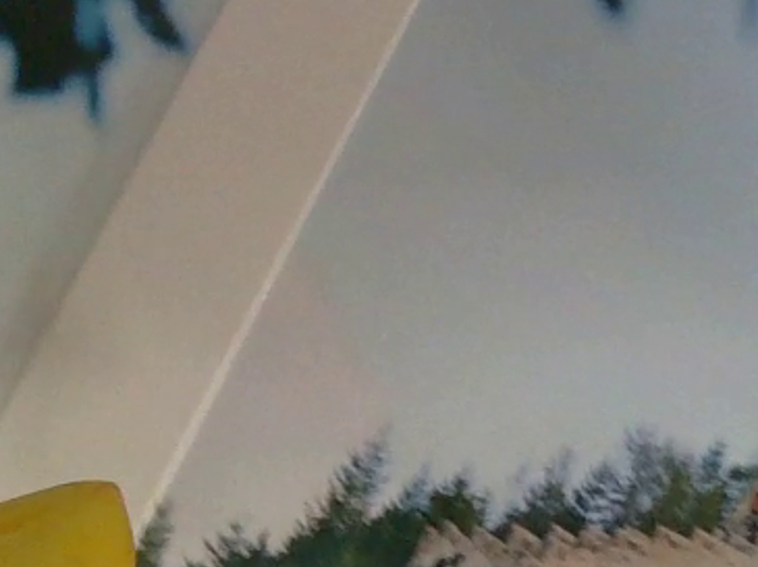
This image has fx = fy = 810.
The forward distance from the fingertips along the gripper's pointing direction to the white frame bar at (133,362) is 27 millimetres.
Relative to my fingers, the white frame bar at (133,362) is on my left.
